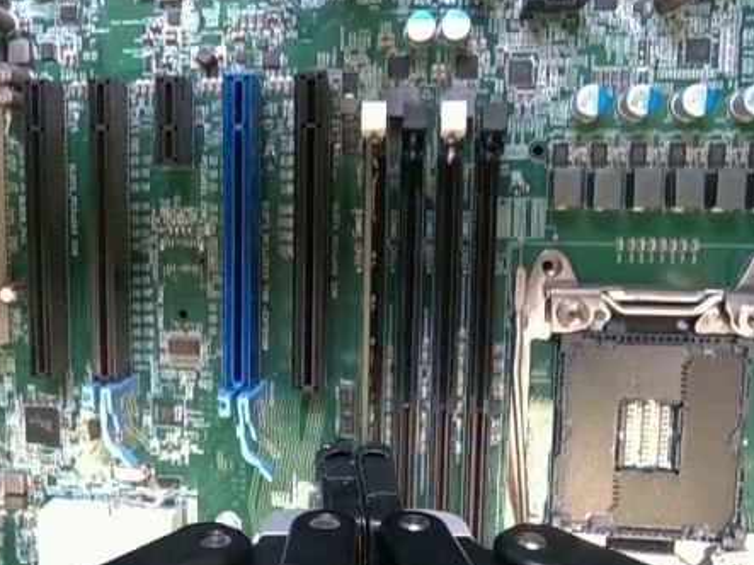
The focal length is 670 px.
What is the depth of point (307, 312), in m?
0.190
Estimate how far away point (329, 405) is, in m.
0.198
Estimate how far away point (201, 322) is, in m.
0.202
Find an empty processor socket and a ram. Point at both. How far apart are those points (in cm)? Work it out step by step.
Empty processor socket: at (649, 426), depth: about 18.4 cm
Ram: at (377, 281), depth: about 19.1 cm
Offset in the image plane: about 8.5 cm
Depth offset = 19.1 - 18.4 = 0.7 cm
Straight-line distance = sqrt(offset in the image plane^2 + depth offset^2) = sqrt(8.5^2 + 0.7^2) = 8.5 cm
